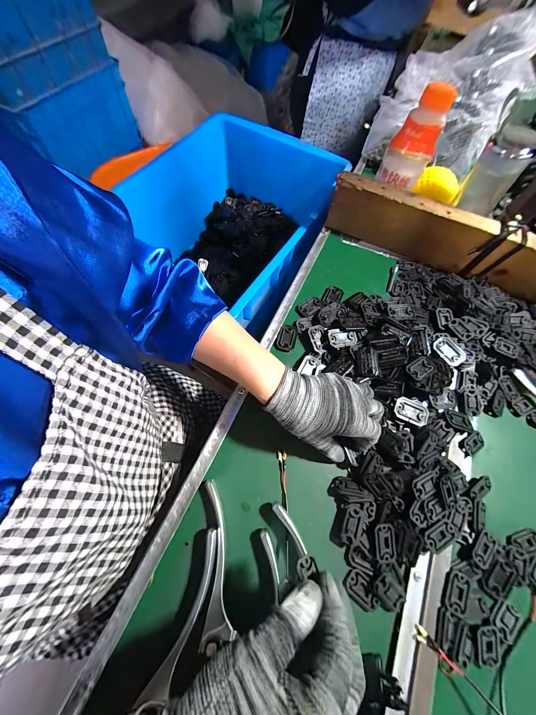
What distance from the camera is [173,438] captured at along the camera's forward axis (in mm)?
355

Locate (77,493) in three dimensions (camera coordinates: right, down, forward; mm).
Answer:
(-123, 88, 164)

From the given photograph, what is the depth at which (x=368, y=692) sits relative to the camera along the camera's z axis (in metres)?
0.225

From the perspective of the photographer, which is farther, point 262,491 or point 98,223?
point 262,491

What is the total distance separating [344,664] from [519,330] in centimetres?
48.5

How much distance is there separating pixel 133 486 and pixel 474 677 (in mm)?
377

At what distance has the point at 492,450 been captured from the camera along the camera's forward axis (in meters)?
0.347

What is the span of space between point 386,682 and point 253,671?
16.5 cm

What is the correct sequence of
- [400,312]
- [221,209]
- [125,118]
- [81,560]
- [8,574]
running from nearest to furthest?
[8,574] → [81,560] → [400,312] → [221,209] → [125,118]

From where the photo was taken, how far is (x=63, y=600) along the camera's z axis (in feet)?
0.577

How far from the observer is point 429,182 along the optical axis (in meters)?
0.437

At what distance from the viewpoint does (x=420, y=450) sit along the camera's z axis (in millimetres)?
301

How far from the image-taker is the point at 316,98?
676 millimetres

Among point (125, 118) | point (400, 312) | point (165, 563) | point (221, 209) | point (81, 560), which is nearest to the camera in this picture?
point (81, 560)

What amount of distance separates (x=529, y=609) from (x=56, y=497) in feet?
1.515

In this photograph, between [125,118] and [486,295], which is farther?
[125,118]

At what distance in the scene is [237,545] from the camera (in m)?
0.283

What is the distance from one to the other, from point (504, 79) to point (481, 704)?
943 mm

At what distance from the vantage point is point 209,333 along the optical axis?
0.277m

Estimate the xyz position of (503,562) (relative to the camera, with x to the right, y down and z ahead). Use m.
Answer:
(0.260, 0.226, 0.281)

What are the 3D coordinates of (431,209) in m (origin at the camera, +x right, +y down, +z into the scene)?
(0.250, -0.226, 0.390)

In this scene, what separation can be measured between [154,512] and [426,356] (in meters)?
0.405
